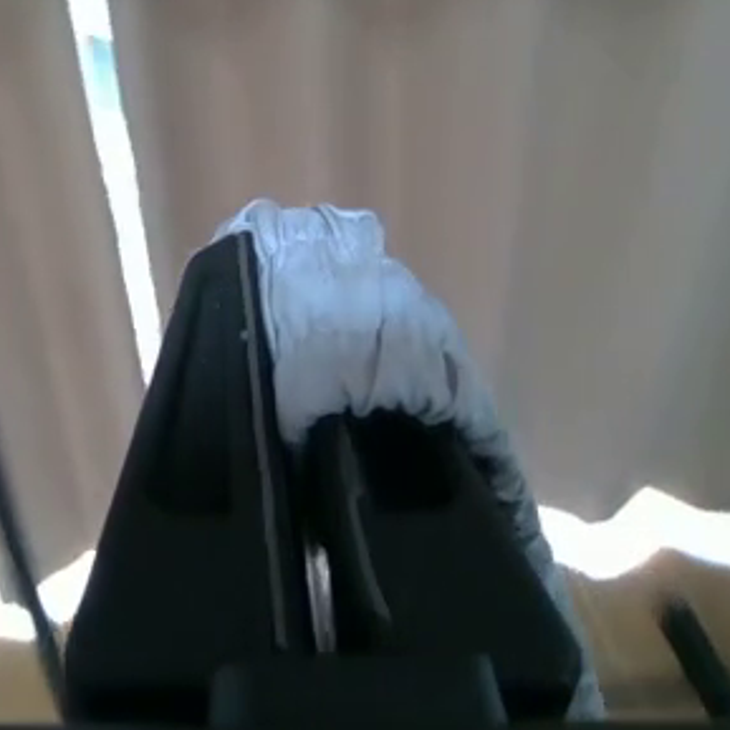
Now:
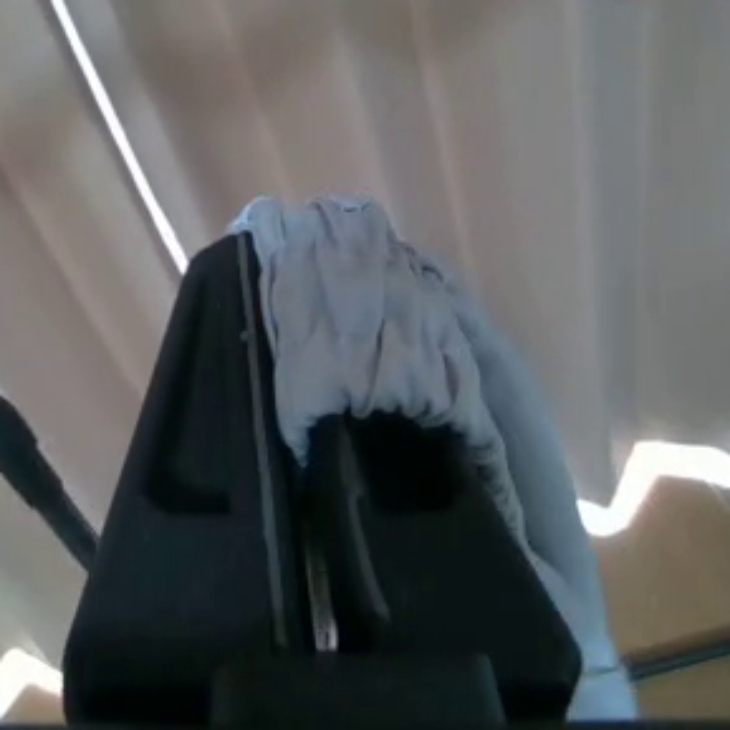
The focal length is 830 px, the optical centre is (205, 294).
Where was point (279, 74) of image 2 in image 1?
[251, 7]
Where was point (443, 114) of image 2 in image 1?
[389, 91]
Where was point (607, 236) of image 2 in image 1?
[514, 254]
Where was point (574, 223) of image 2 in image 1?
[486, 231]
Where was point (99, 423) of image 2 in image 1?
[1, 329]
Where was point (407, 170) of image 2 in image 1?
[347, 135]
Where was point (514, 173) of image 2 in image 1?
[441, 166]
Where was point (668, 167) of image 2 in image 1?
[579, 205]
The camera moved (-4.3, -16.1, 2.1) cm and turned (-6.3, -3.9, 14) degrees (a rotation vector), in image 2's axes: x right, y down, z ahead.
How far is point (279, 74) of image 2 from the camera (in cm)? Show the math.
Match in image 1: (251, 7)
Lens distortion: small
Corrected for the turn = (251, 7) rotated by (6.3, 3.9, -14) degrees = (225, -110)
Parallax in y = -110 - 74 = -184 px
Pixels from centre = -110 - 294 = -404 px
Depth = (focal length * move down - pixels from centre * move ahead) / parallax = (830 * (-16.1) - (-404) * 2.1) / (-184) = (-13363 - (-848.4)) / (-184) = -12514.6 / (-184) = 68.0 cm
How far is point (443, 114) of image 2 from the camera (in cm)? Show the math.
Match in image 1: (389, 91)
Lens distortion: small
Corrected for the turn = (389, 91) rotated by (6.3, 3.9, -14) degrees = (387, -60)
Parallax in y = -60 - 114 = -174 px
Pixels from centre = -60 - 294 = -354 px
Depth = (focal length * move down - pixels from centre * move ahead) / parallax = (830 * (-16.1) - (-354) * 2.1) / (-174) = (-13363 - (-743.4)) / (-174) = -12619.6 / (-174) = 72.5 cm
